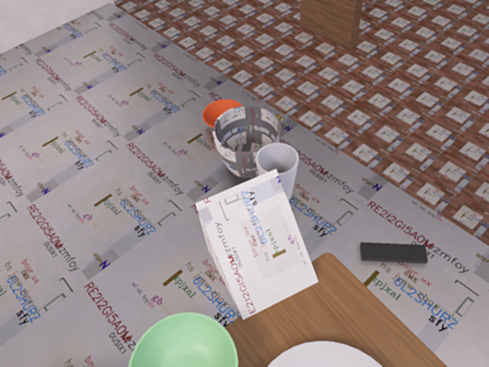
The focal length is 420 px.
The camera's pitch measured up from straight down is 39°.
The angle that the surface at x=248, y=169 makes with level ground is 78°.
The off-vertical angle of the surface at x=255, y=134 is 17°.
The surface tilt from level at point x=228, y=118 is 87°.
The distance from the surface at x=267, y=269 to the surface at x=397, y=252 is 7.8 inches.
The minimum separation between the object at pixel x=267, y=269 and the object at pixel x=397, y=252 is 2.9 inches.
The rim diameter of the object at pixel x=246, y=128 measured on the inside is 4.2 inches.
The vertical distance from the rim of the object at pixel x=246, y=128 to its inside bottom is 3.0 inches.
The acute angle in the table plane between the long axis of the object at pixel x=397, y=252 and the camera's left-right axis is 5°.
